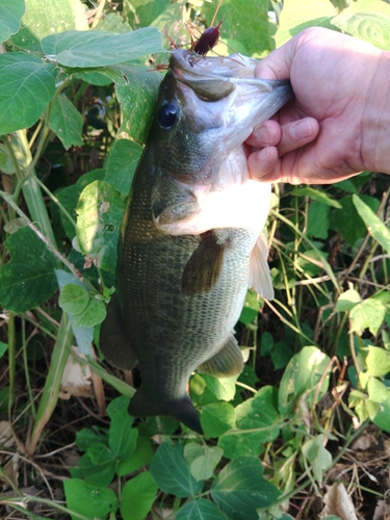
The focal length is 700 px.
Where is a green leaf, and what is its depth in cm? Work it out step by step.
Location: (101, 47)
Edge pixels: (43, 50), (160, 43)
Apparent size = sqrt((160 - 43)^2 + (50 - 43)^2) = 117 px
Real size ≈ 8.5 cm
Depth = focal length * real size / apparent size = 700 * 8.5 / 117 = 50.9 cm
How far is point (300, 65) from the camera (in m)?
0.55
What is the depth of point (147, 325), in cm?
63.2
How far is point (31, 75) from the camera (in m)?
0.52
